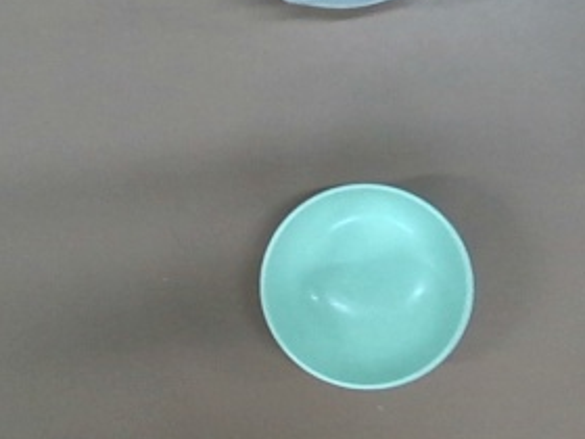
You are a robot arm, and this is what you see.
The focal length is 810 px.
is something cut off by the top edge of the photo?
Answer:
yes, a pale grey-blue object is only partly in view at the top.
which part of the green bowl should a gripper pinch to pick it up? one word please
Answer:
rim
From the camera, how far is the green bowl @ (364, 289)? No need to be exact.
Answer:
56 centimetres
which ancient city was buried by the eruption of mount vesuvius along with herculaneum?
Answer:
it was pompeii, buried in 79 ad.
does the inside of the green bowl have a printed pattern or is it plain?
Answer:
it's plain, with just some shiny reflections on it.
